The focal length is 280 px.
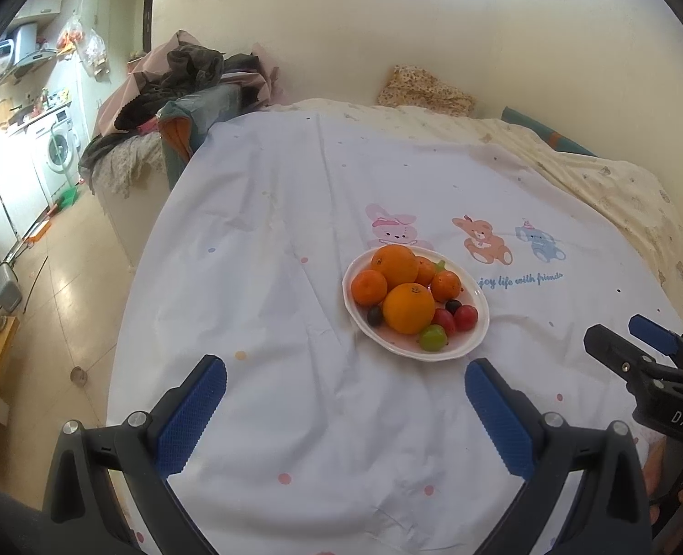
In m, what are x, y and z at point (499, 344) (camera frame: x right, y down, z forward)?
(0.206, 0.087, 0.319)

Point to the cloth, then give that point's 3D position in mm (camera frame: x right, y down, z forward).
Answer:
(274, 282), at (-81, 6, 335)

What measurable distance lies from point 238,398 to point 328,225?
29.9 centimetres

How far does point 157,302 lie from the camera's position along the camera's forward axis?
286 mm

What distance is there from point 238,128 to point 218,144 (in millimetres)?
126

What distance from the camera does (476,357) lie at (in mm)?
306

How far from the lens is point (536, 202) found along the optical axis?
634 millimetres

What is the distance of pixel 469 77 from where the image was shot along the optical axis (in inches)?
53.00

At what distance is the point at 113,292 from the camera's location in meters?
0.871

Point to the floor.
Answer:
[60, 282]

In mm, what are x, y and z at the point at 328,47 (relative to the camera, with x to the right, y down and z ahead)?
(-76, -1253, 1158)

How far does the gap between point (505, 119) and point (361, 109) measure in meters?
0.923

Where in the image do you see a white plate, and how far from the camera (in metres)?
[473, 344], 0.299 metres

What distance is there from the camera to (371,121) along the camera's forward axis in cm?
90.7

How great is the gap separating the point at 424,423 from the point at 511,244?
40.1 cm

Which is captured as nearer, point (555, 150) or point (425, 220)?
point (425, 220)

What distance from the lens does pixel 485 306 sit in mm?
344

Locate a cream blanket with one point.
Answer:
(594, 181)

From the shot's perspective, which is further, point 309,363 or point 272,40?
point 272,40

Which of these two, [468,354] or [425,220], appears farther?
[425,220]

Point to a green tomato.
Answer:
[432, 338]

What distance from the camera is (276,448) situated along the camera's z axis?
0.201m
